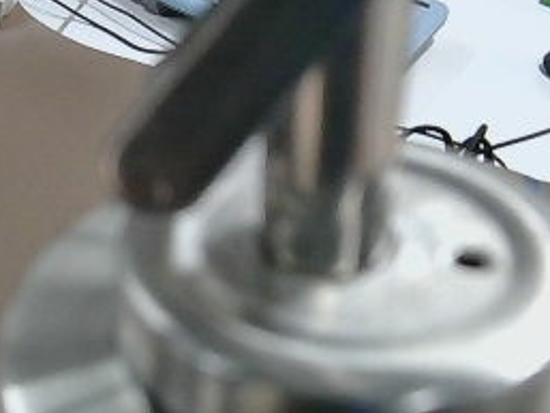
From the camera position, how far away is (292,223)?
0.125 m

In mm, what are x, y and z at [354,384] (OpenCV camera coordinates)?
(9, 20, 114)

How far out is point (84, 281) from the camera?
0.459 feet

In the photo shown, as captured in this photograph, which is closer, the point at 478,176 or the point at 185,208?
the point at 185,208

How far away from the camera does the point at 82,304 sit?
13.7 centimetres

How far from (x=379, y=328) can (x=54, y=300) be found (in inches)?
1.86

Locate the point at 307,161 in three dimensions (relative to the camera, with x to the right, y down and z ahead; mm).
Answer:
(4, -5, 120)

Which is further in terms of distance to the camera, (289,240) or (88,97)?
(88,97)

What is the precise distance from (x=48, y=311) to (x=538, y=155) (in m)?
0.819

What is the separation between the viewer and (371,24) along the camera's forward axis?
110 mm

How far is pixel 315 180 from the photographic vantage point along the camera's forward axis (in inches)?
4.78

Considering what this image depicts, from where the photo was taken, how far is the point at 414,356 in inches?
4.59

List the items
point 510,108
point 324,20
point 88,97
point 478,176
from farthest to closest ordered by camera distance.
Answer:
point 510,108, point 88,97, point 478,176, point 324,20

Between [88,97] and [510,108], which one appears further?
[510,108]

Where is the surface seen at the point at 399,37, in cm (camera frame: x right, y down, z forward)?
(1.4, -1.9, 11.5)

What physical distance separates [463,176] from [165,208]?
0.049 meters

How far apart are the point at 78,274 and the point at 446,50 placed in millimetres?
942

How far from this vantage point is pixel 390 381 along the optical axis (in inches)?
4.48

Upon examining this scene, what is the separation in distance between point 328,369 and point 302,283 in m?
0.014

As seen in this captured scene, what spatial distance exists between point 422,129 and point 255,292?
0.777 metres

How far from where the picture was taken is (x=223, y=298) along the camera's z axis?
12.3cm

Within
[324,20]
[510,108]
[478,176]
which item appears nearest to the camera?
[324,20]

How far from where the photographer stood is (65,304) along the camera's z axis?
13.7cm
